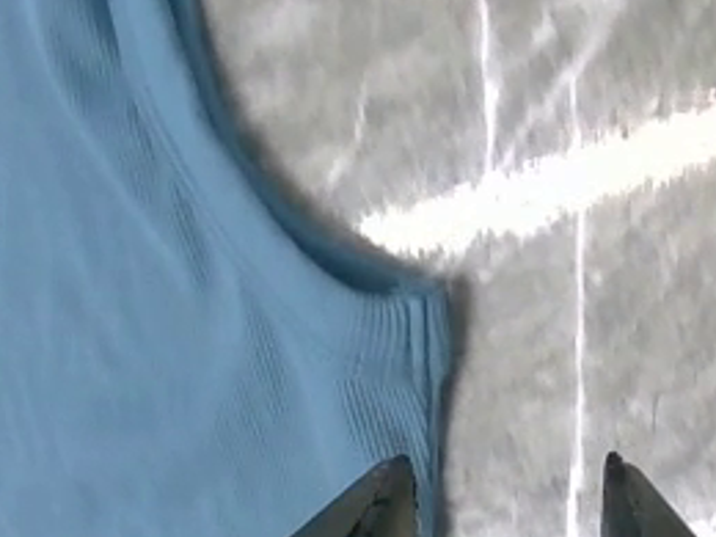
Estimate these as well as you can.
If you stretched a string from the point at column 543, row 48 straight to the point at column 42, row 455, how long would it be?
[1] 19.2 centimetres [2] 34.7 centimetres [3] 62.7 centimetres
1
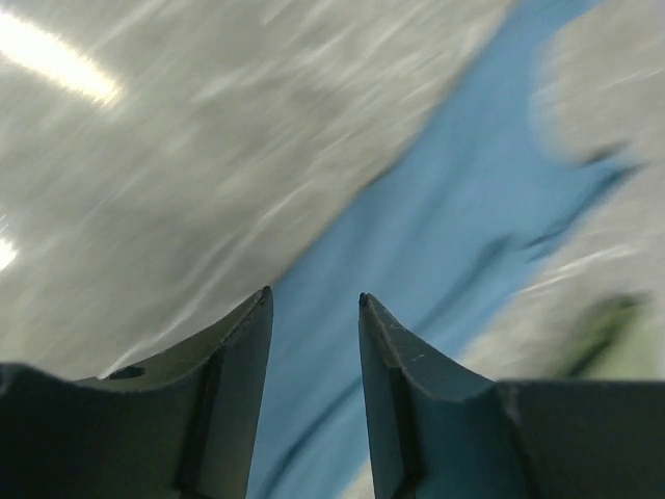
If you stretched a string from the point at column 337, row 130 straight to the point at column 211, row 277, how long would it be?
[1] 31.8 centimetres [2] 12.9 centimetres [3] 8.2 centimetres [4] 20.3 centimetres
2
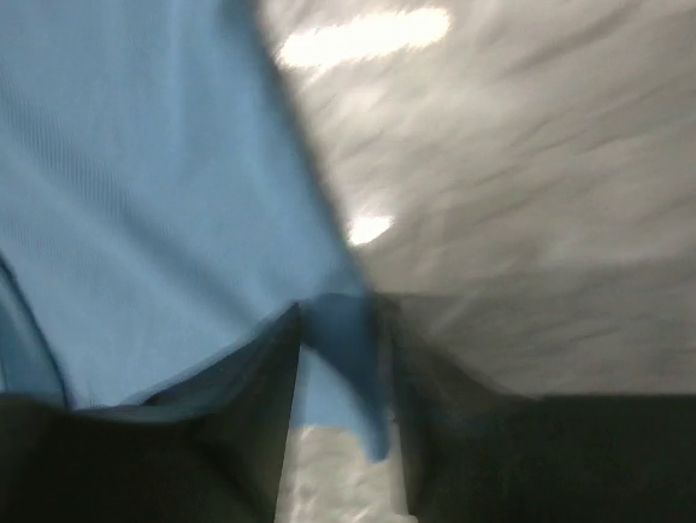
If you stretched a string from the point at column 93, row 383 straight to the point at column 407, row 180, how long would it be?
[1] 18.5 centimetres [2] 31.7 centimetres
1
